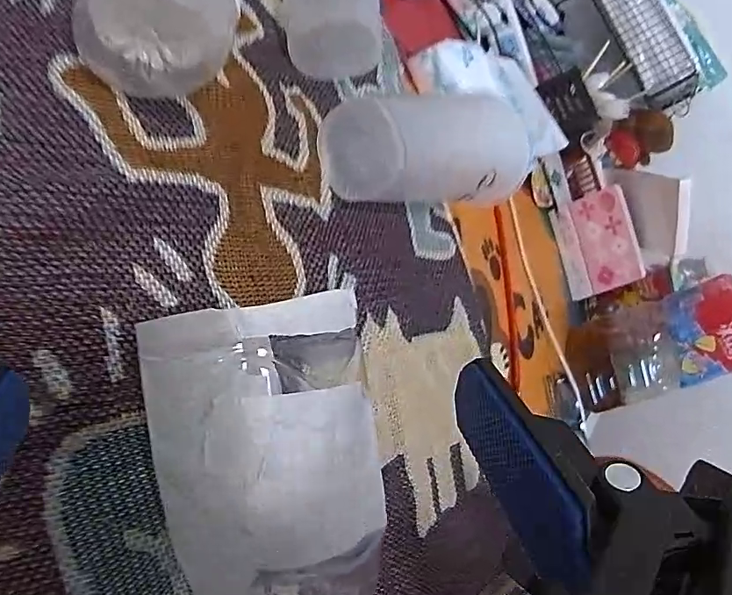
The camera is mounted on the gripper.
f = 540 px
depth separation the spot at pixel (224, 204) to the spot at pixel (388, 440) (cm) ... 6
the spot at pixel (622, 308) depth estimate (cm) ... 64
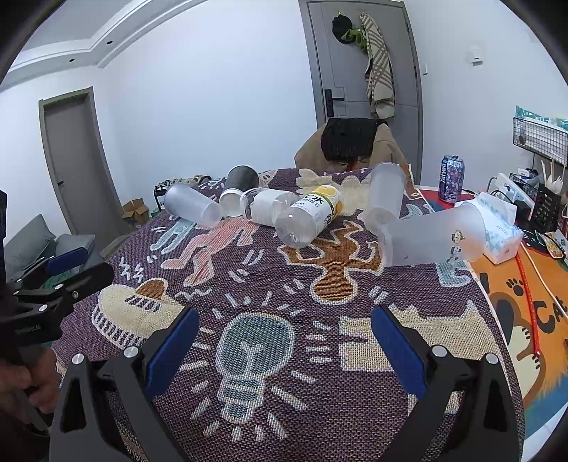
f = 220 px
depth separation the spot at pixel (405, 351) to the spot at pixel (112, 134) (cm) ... 173
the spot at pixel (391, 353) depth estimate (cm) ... 9
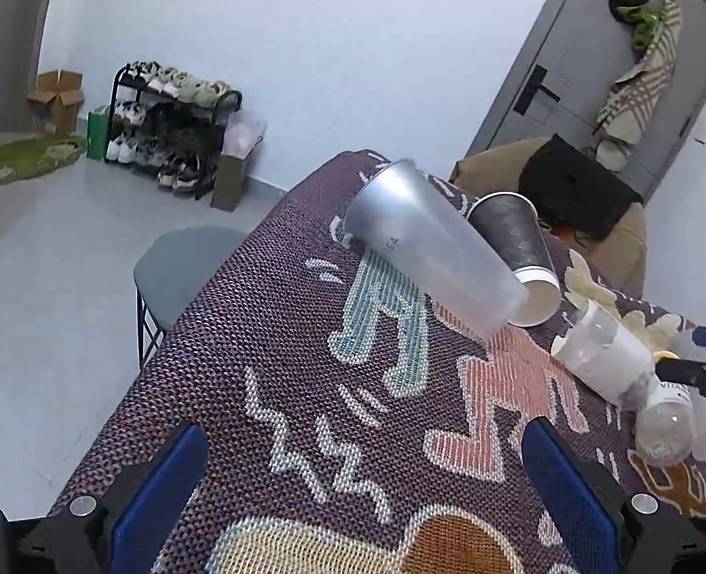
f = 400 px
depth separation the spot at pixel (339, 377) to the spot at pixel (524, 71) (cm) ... 114
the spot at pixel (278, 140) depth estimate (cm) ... 175
